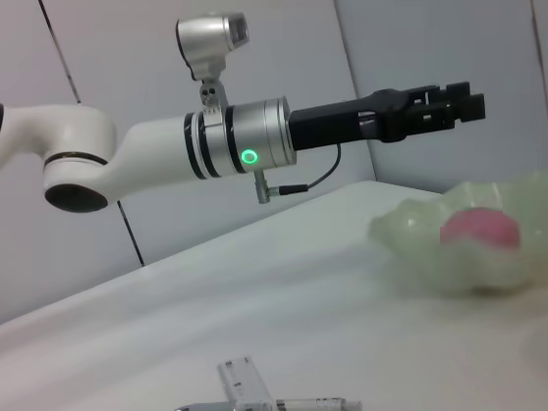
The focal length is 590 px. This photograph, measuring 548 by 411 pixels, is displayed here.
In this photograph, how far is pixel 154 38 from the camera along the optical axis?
0.828m

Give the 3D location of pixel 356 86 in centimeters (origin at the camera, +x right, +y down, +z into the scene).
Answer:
(13.0, -18.9, 94.5)

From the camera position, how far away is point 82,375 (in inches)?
23.02

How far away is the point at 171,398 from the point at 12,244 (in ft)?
1.411

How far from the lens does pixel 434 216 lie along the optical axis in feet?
2.063

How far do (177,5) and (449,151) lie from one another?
0.420 meters

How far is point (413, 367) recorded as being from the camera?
1.446 ft

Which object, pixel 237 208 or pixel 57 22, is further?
pixel 237 208

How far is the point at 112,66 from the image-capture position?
0.816 metres

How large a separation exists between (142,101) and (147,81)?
28mm

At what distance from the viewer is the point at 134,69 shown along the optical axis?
2.712 ft

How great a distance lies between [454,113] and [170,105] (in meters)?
0.489

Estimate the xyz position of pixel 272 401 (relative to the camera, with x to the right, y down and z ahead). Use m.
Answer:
(-0.001, 0.148, 0.447)

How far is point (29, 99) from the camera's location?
0.790 m

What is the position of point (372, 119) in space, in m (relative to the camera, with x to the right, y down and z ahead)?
(0.079, -0.069, 0.476)

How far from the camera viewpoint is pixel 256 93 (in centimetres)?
89.4

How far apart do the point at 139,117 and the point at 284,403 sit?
52.4 cm

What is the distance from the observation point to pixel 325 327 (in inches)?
21.20

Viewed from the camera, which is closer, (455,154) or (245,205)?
(455,154)

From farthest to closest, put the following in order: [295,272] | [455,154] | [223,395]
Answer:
[455,154], [295,272], [223,395]

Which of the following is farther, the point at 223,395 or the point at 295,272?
the point at 295,272

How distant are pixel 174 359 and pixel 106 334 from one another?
0.136 meters

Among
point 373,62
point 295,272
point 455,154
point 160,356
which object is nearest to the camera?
point 160,356
